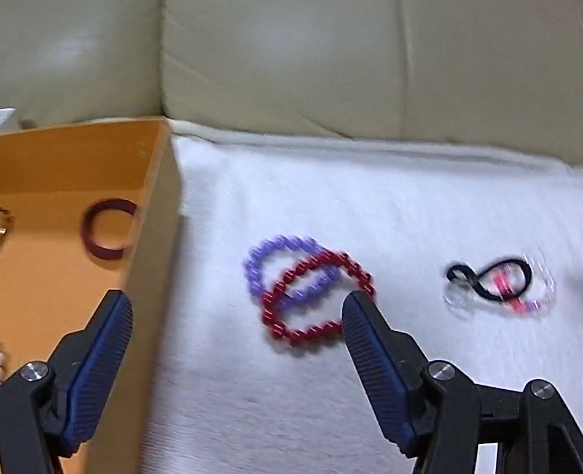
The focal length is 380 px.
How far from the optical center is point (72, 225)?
9.24 inches

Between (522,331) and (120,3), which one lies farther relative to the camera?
(120,3)

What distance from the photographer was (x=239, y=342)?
0.643ft

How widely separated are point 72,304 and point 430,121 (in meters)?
0.334

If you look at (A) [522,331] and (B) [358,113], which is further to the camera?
(B) [358,113]

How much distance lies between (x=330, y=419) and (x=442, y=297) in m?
0.105

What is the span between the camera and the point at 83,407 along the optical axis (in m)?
0.069

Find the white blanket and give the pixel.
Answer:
(358, 392)

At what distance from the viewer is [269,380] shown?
7.17 inches

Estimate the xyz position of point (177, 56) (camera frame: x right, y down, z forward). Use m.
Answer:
(-0.114, -0.184, 0.342)

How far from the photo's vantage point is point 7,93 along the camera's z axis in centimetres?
31.3

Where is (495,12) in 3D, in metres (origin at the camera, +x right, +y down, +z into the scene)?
(0.227, -0.223, 0.304)

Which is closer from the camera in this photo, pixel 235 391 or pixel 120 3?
pixel 235 391

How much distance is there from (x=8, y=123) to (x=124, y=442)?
33.2 centimetres

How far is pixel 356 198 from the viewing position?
290 millimetres

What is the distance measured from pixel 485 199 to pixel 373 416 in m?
0.217

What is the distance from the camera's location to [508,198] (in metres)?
0.303

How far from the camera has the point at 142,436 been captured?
0.503 ft
